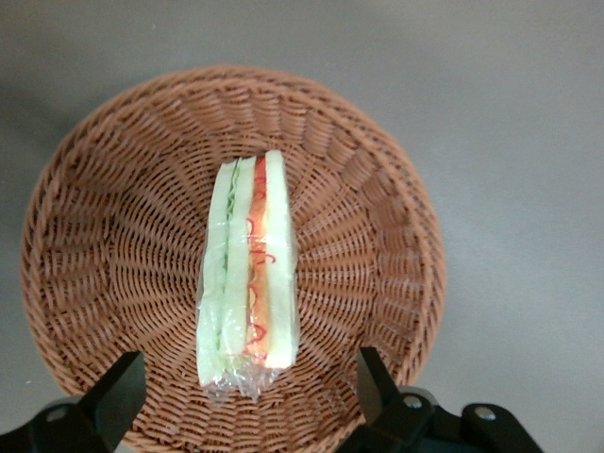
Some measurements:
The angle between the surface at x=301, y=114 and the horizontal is 57°.
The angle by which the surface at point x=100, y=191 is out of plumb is 34°.
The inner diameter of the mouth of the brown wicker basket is 26.3 cm.
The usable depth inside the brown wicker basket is 4.5 cm.
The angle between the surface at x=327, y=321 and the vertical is 85°.
